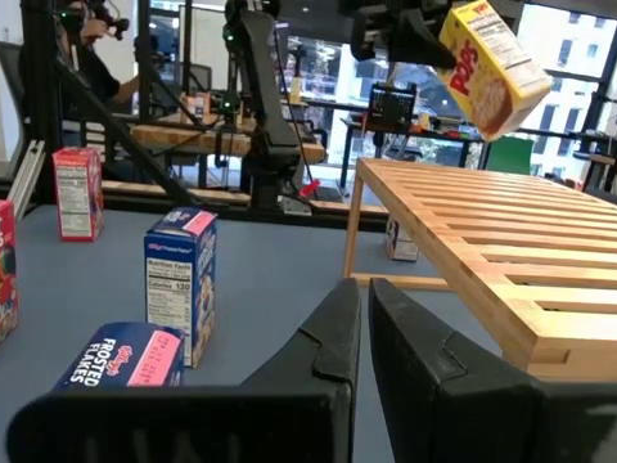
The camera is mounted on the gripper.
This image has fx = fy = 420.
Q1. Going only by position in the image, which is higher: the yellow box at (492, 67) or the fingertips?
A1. The yellow box at (492, 67)

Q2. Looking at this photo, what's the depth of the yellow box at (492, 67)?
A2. 38.9cm

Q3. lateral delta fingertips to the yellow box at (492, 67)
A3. Right 14.3cm

